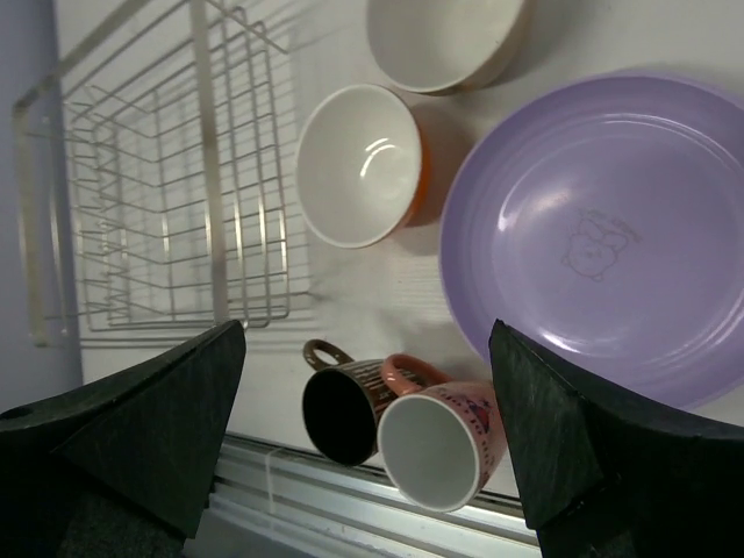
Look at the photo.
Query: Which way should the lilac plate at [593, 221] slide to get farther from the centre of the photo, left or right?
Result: right
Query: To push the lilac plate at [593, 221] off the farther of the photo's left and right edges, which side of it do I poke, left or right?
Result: right
